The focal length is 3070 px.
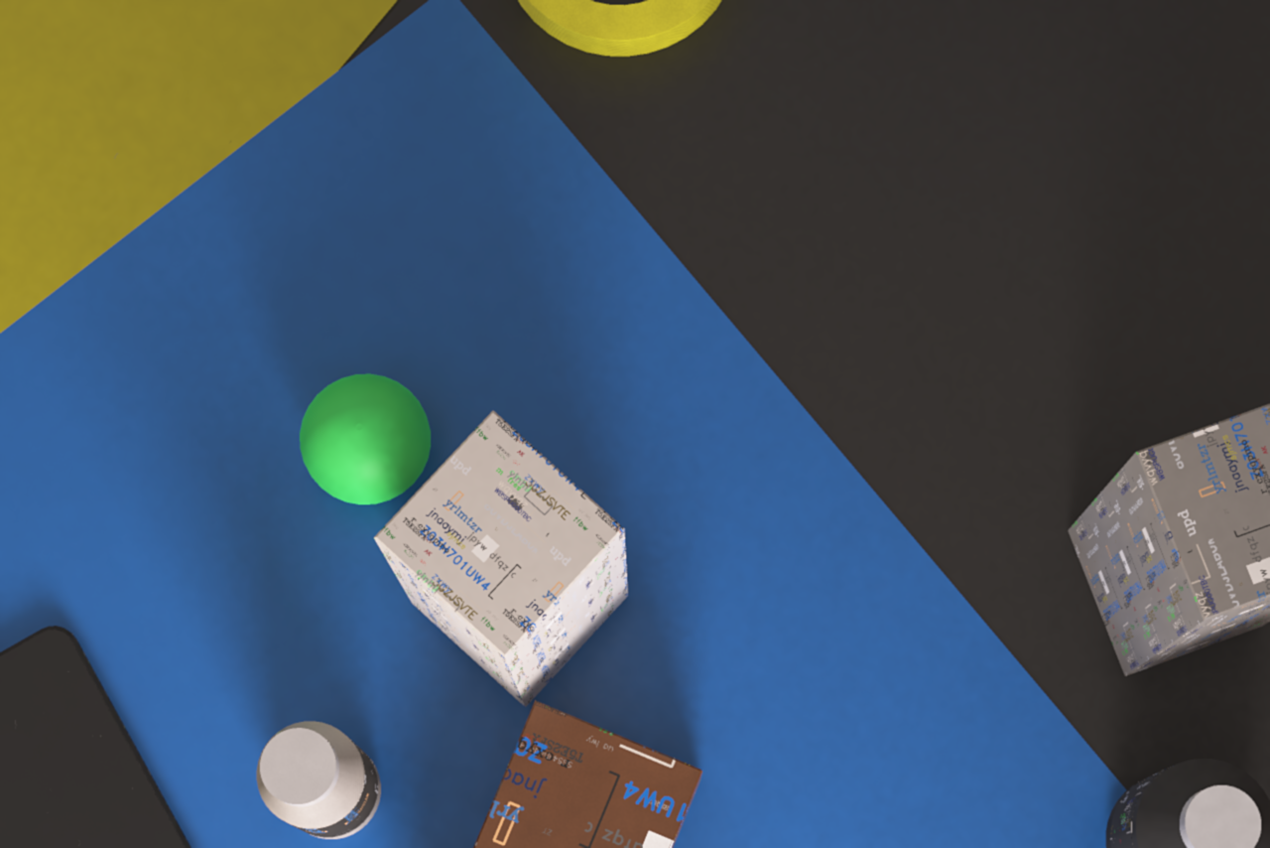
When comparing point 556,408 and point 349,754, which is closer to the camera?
point 349,754

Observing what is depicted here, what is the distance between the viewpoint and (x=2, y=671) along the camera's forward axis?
1.33 meters

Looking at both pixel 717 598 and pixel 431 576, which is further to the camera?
pixel 717 598

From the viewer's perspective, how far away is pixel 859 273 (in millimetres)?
1375

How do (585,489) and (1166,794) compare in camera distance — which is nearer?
(1166,794)

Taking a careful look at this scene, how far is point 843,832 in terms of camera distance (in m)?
1.33

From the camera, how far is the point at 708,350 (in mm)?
1369

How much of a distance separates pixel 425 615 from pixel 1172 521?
353 mm

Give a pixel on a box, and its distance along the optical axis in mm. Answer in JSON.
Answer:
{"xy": [508, 558], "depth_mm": 1158}

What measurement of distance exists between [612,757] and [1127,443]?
27.5cm

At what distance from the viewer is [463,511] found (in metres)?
1.16

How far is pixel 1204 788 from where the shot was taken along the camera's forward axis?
1226mm

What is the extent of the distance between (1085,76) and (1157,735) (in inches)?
11.77

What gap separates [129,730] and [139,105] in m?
0.80

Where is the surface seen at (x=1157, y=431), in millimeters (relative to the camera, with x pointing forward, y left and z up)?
(1361, -232, -3)

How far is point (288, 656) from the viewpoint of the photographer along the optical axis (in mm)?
1344

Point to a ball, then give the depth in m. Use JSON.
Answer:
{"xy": [365, 439], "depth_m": 1.305}

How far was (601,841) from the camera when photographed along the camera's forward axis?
1271 mm

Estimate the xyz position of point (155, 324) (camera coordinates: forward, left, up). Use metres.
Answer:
(1.372, 0.215, 0.045)
